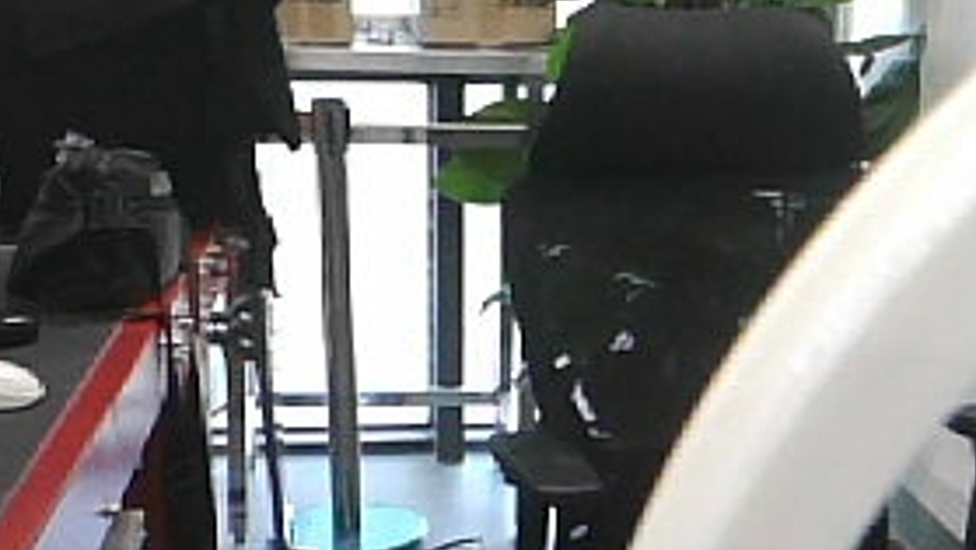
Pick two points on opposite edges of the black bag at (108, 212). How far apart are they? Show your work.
Actual size: about 17.8 cm
Edges: (79, 310), (126, 153)
Size in pixels = sqrt((126 - 79)^2 + (310 - 153)^2) = 164 px
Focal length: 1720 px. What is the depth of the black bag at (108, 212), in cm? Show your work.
Distance from the camera = focal length * actual size / size in pixels = 1720 * 17.8 / 164 = 186.7 cm
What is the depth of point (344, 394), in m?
3.02
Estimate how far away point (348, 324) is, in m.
2.99
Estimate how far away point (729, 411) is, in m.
0.09
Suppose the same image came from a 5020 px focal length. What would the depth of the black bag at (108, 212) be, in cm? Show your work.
Distance from the camera = focal length * actual size / size in pixels = 5020 * 17.8 / 164 = 544.9 cm
